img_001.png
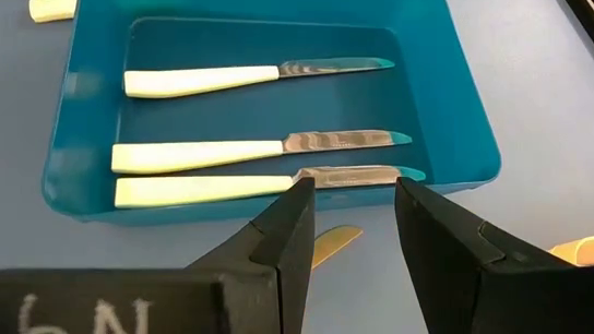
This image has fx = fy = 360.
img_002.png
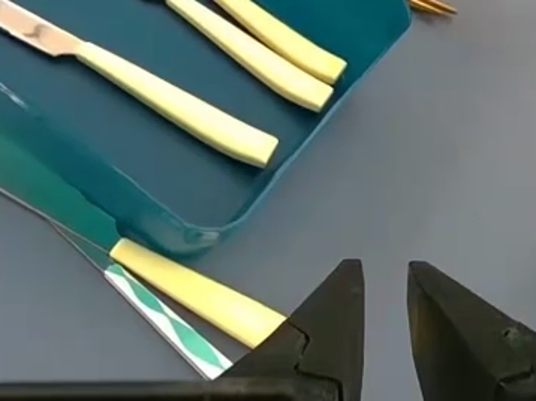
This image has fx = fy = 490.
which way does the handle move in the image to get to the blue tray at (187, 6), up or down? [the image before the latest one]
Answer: up
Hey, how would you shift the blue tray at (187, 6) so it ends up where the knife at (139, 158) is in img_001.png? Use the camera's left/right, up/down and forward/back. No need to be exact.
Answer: left 8 millimetres; down 120 millimetres; back 58 millimetres
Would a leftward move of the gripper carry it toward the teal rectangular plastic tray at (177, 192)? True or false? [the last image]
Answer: true
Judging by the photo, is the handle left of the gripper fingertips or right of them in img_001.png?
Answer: left
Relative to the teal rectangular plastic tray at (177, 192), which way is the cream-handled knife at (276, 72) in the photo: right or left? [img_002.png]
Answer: right
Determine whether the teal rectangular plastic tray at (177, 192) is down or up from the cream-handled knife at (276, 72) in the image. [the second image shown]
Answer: down
